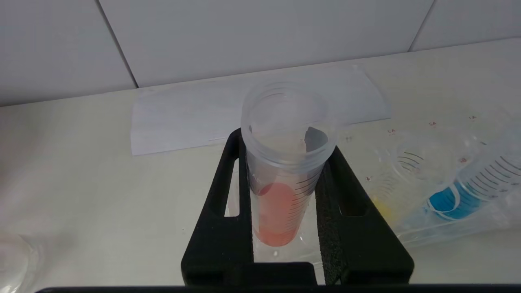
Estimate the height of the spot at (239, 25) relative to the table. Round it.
Measured up from the table, the spot at (239, 25) is at 3 in.

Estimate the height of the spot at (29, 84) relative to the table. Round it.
The spot at (29, 84) is 1 in above the table.

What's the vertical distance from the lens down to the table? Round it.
The camera is 9 in above the table.

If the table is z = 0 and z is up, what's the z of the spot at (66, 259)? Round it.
Measured up from the table, the spot at (66, 259) is at 0 in.

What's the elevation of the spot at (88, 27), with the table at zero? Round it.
Measured up from the table, the spot at (88, 27) is at 3 in.

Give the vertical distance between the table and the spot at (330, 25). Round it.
The spot at (330, 25) is 2 in above the table.

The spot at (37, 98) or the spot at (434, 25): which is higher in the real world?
Of the spot at (37, 98) and the spot at (434, 25), the spot at (434, 25) is higher.

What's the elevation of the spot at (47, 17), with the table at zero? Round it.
Relative to the table, the height of the spot at (47, 17) is 4 in.

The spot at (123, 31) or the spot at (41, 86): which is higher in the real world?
Of the spot at (123, 31) and the spot at (41, 86), the spot at (123, 31) is higher.

